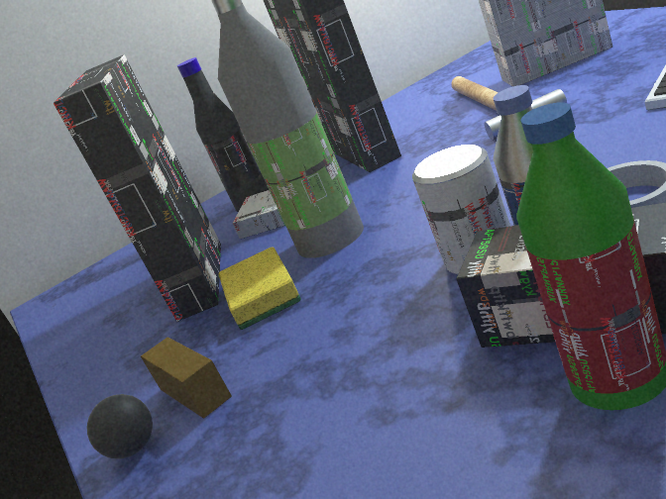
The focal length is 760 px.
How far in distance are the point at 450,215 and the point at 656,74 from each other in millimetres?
484

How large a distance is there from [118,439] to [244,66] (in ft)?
1.31

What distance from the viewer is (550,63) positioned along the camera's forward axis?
1.17 meters

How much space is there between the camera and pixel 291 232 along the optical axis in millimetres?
916

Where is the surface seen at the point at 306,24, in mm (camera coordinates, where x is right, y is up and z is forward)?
(-35, 302, 1023)

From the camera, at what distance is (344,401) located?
2.107 feet

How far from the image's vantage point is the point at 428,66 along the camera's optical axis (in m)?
1.47

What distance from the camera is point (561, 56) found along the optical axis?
46.02 inches

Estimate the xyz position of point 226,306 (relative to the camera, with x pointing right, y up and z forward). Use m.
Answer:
(-0.124, -0.067, 0.892)

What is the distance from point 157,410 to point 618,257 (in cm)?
47.2

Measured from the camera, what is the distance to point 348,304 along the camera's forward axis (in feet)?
2.58

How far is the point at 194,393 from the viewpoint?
2.272 feet

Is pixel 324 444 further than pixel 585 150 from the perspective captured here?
Yes

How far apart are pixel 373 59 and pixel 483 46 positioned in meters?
0.23

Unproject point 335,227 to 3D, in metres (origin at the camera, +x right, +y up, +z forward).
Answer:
(0.003, 0.026, 0.897)

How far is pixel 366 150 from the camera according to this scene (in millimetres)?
1084

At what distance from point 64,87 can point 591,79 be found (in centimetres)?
78.2

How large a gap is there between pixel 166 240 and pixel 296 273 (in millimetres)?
153

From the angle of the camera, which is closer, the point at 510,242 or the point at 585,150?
the point at 585,150

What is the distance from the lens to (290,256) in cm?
94.5
